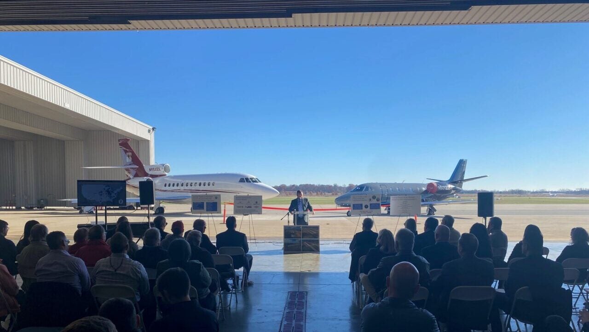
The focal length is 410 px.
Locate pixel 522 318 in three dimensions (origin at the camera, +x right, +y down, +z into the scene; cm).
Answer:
(216, 145, 392)

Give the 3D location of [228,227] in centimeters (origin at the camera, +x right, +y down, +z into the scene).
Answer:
(-109, 102, 684)

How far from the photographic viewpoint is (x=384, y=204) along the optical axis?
26484 millimetres

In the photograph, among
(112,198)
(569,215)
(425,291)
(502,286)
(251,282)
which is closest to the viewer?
(425,291)

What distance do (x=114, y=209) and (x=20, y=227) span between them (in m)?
17.1

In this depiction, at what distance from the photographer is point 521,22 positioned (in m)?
7.44

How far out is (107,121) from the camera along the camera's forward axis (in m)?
30.4

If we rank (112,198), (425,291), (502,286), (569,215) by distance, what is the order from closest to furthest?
(425,291), (502,286), (112,198), (569,215)

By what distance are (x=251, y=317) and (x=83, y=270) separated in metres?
2.15

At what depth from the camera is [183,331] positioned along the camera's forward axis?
2.49m

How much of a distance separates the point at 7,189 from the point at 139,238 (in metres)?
36.9

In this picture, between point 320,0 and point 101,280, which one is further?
point 320,0

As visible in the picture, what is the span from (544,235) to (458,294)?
43.3 feet

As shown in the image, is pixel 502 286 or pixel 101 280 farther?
pixel 502 286

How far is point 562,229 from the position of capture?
16.8 m

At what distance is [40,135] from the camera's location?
3553cm

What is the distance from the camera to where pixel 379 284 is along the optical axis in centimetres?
406

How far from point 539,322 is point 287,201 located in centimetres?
5370

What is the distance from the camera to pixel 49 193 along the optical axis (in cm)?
3806

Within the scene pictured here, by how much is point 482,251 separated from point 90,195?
7440mm

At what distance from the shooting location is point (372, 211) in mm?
10531

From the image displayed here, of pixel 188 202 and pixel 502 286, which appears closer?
pixel 502 286

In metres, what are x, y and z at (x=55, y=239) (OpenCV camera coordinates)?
(-2.34, 0.72, 4.04)
